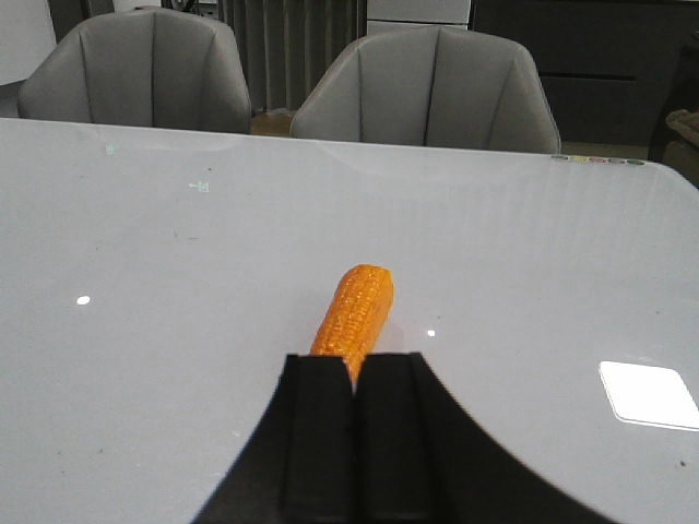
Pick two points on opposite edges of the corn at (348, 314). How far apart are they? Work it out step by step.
Actual span ≈ 4.2 cm
Edges: (330, 306), (381, 330)
Apparent span = √((381 − 330)² + (330 − 306)²) = 56 px
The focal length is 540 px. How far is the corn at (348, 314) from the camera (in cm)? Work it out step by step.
Depth = focal length × actual span ÷ apparent span = 540 × 4.2 ÷ 56 = 40.5 cm
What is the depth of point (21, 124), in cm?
94.8
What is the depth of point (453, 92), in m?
1.014
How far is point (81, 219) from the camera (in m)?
0.610
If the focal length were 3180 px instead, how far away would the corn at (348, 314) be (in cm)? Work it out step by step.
Depth = focal length × actual span ÷ apparent span = 3180 × 4.2 ÷ 56 = 238.5 cm
